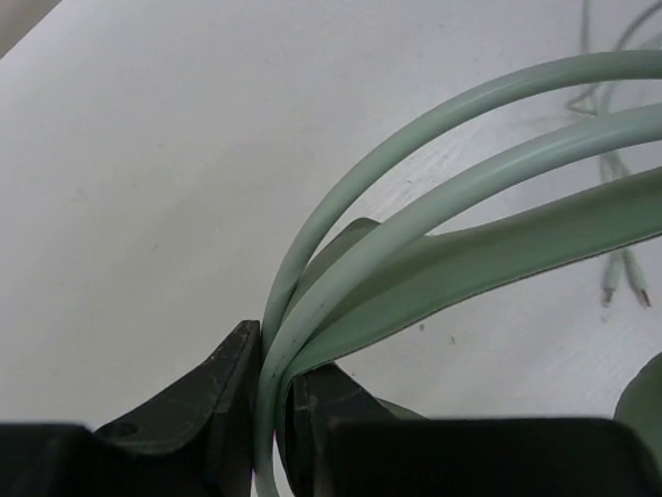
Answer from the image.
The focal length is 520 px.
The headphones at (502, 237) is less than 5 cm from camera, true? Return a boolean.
False
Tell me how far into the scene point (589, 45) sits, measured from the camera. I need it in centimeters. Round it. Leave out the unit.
47
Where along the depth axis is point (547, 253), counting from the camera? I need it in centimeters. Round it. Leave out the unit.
10
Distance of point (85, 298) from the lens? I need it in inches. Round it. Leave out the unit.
19
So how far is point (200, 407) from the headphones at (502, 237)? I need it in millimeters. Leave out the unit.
69
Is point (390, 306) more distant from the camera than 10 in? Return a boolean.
False
